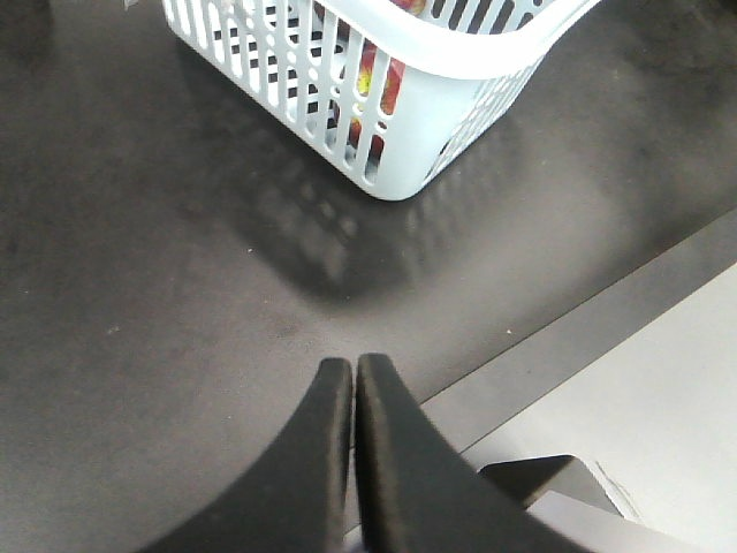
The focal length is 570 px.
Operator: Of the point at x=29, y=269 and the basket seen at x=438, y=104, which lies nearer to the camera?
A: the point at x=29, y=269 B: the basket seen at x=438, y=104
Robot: B: the basket seen at x=438, y=104
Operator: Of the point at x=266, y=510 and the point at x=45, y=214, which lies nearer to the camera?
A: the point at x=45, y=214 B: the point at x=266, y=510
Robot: B: the point at x=266, y=510
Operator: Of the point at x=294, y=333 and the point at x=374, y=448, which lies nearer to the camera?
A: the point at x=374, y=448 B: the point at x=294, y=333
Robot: A: the point at x=374, y=448
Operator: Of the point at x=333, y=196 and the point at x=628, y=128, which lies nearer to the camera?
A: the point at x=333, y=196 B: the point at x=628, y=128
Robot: A: the point at x=333, y=196
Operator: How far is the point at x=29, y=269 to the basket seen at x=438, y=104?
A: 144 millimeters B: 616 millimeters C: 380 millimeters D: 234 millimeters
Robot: D: 234 millimeters
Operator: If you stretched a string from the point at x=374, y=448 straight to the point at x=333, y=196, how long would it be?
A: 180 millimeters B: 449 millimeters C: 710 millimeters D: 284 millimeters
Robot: D: 284 millimeters
